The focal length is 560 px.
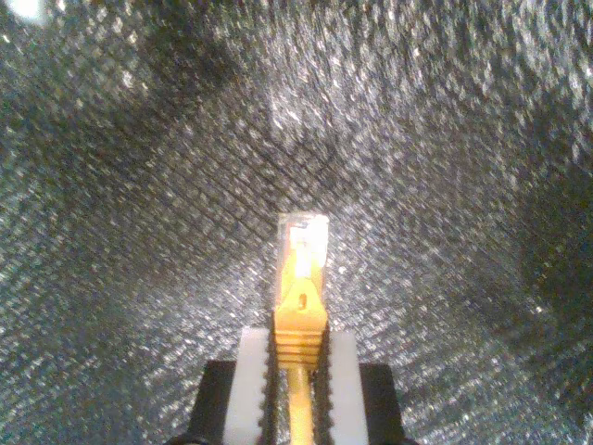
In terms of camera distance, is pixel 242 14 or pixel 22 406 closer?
pixel 242 14

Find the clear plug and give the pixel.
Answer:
(303, 243)

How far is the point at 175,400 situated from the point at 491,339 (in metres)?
0.187

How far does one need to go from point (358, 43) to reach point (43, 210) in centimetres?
18.9

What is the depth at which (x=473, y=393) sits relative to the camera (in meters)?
0.337

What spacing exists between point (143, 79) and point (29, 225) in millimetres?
99

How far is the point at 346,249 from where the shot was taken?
0.319m

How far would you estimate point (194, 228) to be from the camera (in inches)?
12.22

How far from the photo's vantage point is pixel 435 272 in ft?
1.069

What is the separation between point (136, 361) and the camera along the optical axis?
31.9 centimetres

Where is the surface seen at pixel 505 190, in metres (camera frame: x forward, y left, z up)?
(0.322, -0.114, 0.017)

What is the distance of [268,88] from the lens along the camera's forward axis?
0.300 m

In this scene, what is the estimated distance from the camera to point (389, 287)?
0.325 meters

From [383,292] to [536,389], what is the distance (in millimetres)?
112

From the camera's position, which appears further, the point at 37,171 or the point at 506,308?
the point at 506,308

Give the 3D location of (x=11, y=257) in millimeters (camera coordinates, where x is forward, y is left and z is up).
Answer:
(306, 157, -20)

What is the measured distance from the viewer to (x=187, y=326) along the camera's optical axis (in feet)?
1.046
